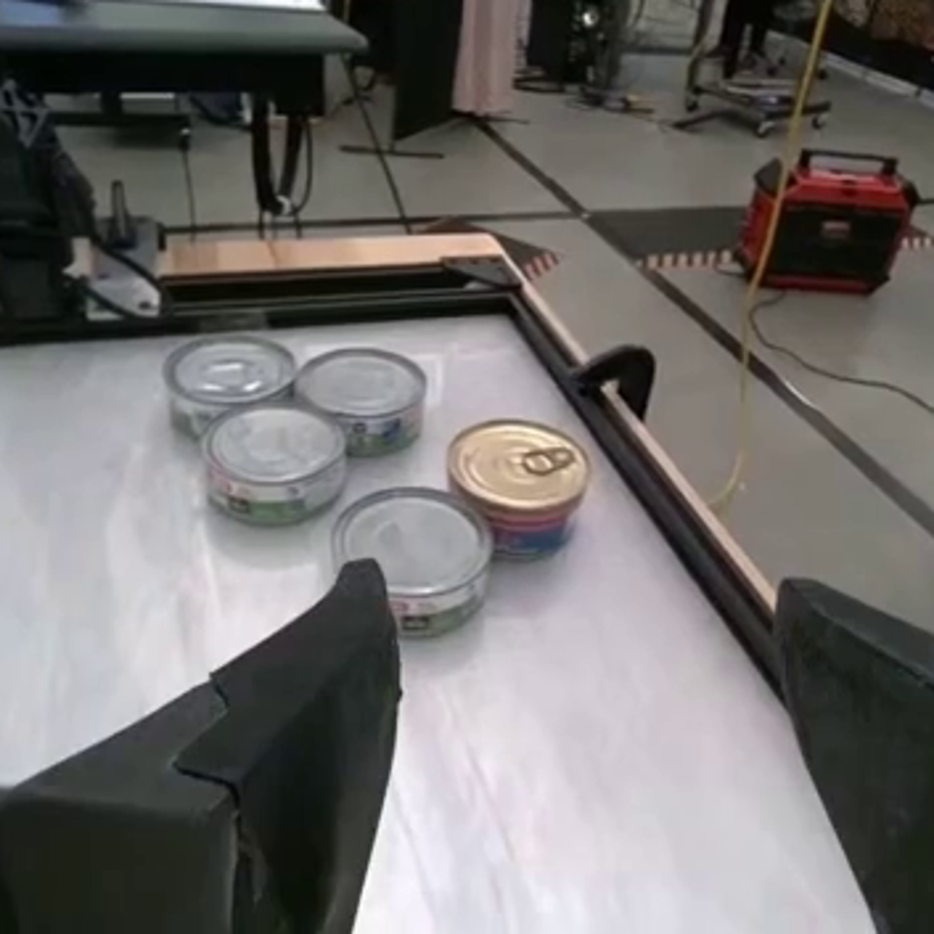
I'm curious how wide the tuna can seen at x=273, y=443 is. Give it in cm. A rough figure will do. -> It's about 8 cm across.
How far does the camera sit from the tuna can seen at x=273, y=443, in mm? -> Maybe 518 mm.
